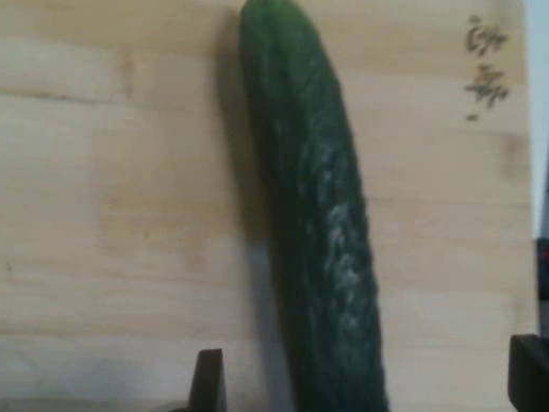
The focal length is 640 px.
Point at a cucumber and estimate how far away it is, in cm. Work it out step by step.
Location: (300, 125)
Edges: (275, 238), (367, 223)
Span in the image = √((367 - 275)² + (238 - 223)²) = 93 px
Physical span ≈ 3.4 cm
Depth = focal length × physical span / span in the image = 640 × 3.4 / 93 = 23.4 cm
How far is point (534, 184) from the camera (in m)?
0.29
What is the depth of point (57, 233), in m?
0.25
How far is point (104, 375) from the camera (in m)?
0.25
